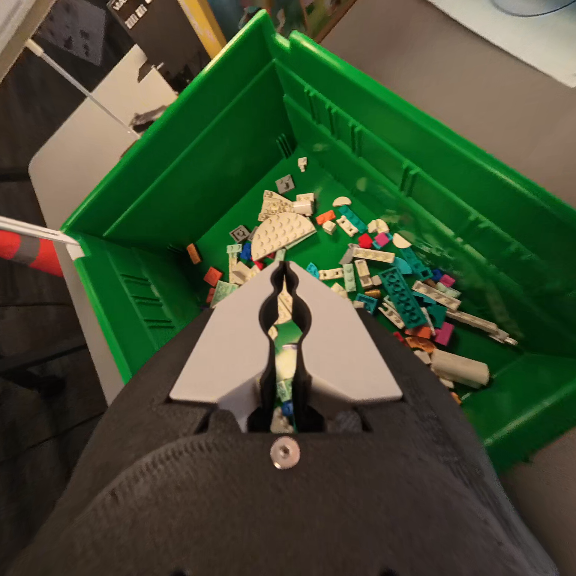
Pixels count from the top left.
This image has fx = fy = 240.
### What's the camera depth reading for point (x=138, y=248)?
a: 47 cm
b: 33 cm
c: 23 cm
c

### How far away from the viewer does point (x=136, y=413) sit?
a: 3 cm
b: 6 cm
b

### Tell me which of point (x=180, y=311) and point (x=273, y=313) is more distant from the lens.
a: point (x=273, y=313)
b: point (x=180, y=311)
b

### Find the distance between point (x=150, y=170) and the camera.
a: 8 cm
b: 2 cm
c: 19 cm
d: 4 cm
c

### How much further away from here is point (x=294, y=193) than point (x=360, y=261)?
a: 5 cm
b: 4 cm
b

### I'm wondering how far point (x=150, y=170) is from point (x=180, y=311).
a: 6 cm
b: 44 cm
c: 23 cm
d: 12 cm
d

